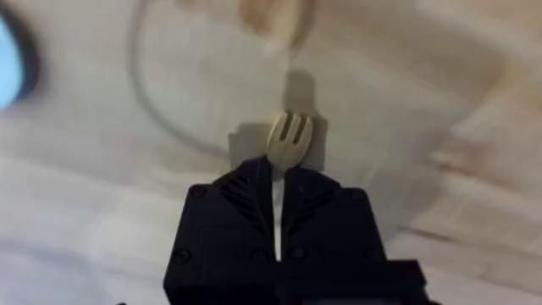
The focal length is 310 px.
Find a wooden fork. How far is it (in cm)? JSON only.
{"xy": [288, 140], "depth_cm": 20.3}
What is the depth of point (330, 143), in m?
0.202
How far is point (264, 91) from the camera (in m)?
0.183
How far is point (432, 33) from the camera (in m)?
0.166
